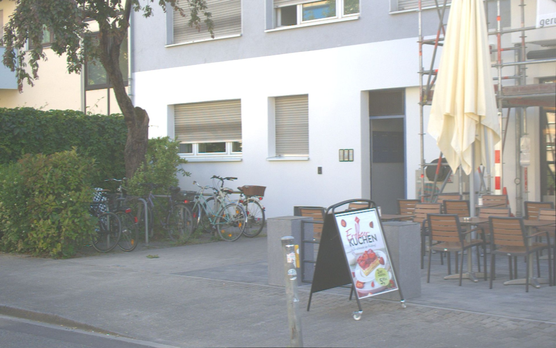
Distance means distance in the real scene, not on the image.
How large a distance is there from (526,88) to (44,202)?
337 inches

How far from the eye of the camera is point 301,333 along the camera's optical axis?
9.64 meters

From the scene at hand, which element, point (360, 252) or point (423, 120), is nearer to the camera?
point (360, 252)

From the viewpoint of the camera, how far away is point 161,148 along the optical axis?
22108 mm

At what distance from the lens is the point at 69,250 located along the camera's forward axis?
1554 centimetres

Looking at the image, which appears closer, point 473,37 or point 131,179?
point 473,37

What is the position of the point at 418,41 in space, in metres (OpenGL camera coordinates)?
(2.77, 2.50, -19.41)

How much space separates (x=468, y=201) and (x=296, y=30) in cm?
744

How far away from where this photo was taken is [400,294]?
1023 cm

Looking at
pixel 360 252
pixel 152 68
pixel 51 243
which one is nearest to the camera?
pixel 360 252

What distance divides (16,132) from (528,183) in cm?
934

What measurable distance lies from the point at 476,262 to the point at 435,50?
6054 mm

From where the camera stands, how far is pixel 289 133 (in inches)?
871

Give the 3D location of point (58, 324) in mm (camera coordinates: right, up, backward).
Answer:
(-2273, -1598, -10341)

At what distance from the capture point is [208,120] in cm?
2400

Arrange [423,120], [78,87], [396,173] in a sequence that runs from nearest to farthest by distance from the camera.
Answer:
[423,120], [396,173], [78,87]

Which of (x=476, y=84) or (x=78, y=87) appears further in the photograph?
(x=78, y=87)

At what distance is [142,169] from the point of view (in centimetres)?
1867

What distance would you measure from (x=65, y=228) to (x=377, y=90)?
7.47 m

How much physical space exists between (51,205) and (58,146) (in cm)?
366

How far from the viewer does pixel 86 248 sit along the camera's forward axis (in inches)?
624

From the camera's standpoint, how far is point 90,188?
15849 mm

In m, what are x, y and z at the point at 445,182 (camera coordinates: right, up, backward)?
(3.08, -0.22, -18.06)
